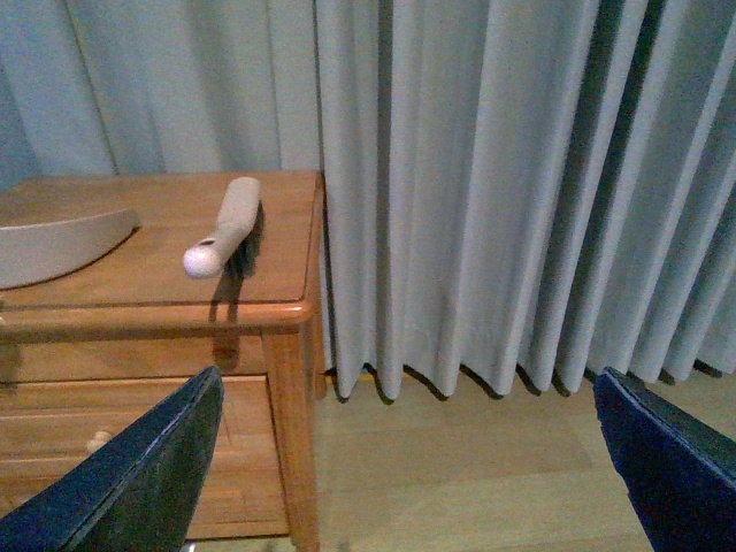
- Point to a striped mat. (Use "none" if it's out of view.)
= none
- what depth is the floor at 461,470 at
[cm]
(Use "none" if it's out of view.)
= 83.4
